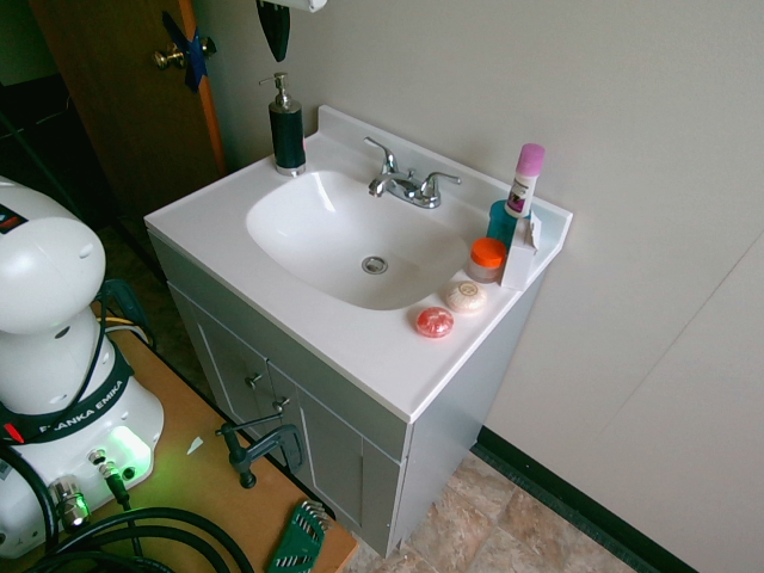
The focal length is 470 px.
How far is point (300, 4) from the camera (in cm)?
79.4
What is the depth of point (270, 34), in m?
0.867
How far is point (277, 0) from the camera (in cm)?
80.8
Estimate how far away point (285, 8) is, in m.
0.828
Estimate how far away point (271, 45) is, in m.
0.883
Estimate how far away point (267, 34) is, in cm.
87.0
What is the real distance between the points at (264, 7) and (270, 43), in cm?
6.0
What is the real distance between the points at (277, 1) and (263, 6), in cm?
4.2
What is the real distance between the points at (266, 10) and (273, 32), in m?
0.041
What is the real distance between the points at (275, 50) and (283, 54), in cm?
1.7
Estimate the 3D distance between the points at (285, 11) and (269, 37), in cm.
6.3
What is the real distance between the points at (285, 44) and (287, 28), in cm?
3.0
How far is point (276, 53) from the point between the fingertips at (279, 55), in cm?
0.8
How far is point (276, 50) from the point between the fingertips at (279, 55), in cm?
1.0
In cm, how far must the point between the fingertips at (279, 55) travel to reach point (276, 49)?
1.2
